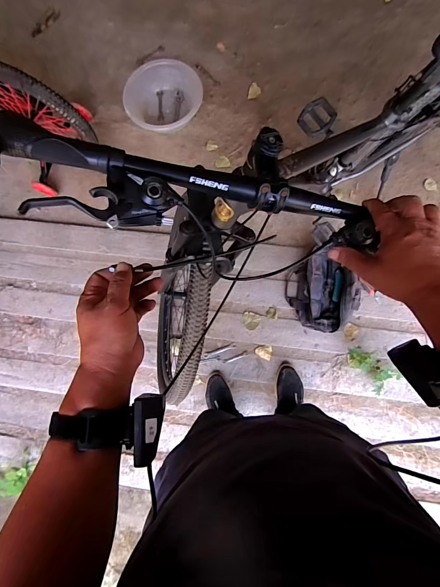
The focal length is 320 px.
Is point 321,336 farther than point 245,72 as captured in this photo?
No

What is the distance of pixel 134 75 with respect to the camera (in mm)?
1356

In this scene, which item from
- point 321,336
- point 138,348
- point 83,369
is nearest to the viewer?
point 83,369

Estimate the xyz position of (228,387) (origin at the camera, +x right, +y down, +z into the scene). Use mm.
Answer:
(34, 368, 1246)

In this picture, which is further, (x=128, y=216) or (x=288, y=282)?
(x=288, y=282)

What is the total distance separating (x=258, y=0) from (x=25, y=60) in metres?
1.074

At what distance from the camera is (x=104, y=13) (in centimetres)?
150.9

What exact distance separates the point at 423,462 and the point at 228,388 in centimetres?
72.9

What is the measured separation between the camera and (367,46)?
147.3 centimetres

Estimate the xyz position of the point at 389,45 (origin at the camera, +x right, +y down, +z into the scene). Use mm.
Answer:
(767, -1121, 1442)

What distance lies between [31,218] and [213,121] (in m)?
0.896

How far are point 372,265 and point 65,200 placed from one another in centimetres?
35.4

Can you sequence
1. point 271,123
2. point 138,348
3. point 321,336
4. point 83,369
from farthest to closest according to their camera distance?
1. point 271,123
2. point 321,336
3. point 138,348
4. point 83,369

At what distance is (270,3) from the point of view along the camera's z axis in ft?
4.698

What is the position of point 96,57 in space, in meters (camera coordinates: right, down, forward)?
(-0.579, -1.106, 1.497)

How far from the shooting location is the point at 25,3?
1491 mm

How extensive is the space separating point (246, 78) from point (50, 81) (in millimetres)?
881

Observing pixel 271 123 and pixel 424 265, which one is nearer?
pixel 424 265

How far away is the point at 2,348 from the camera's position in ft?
4.341

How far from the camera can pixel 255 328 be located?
1.286m

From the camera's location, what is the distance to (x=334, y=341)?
1.212m

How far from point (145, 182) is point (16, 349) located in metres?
1.303

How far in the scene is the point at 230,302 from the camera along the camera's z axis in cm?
130.5
